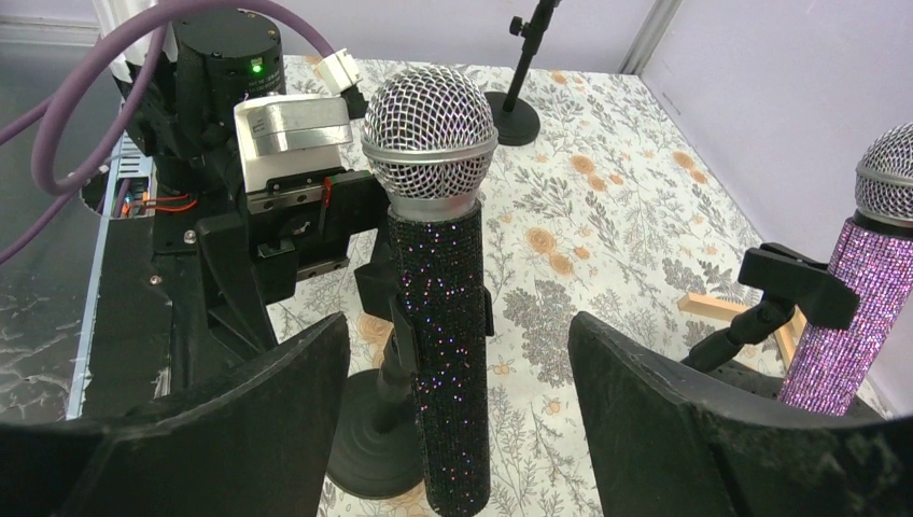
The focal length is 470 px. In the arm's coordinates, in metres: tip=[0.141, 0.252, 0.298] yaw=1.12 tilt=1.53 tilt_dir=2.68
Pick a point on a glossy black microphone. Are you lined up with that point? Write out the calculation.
Glossy black microphone: at (429, 139)
Spot straight below the gripper: (418, 416)
Error right in the picture: about -0.016 m (as if seen from straight overhead; perspective puts the point's pixel right of the landing spot)
Error up in the picture: about 0.054 m
Picture right, in the arm's axes = (cos(yaw), sin(yaw)) = (cos(1.12), sin(1.12)) = (0.436, 0.900)
Picture up, in the arm's axes = (-sin(yaw), cos(yaw)) = (-0.900, 0.436)
Move = error right * picture right + error up * picture up = -0.016 * (0.436, 0.900) + 0.054 * (-0.900, 0.436) = (-0.056, 0.009) m
New position = tip + move = (0.141, 0.252) + (-0.056, 0.009) = (0.085, 0.261) m
Distance to move = sqrt((-0.056)^2 + 0.009^2) = 0.057 m
Lined up (within 0.02 m)? 0.057 >= 0.02, so no
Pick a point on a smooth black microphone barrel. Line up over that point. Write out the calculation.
Smooth black microphone barrel: at (435, 247)
Spot straight below the gripper: (418, 416)
Error right in the picture: about -0.008 m (as if seen from straight overhead; perspective puts the point's pixel right of the landing spot)
Error up in the picture: about 0.039 m
Picture right, in the arm's axes = (cos(yaw), sin(yaw)) = (cos(1.12), sin(1.12)) = (0.436, 0.900)
Picture up, in the arm's axes = (-sin(yaw), cos(yaw)) = (-0.900, 0.436)
Move = error right * picture right + error up * picture up = -0.008 * (0.436, 0.900) + 0.039 * (-0.900, 0.436) = (-0.039, 0.010) m
New position = tip + move = (0.141, 0.252) + (-0.039, 0.010) = (0.102, 0.262) m
Distance to move = sqrt((-0.039)^2 + 0.010^2) = 0.040 m
Lined up to begin with (within 0.02 m)? 0.040 >= 0.02, so no
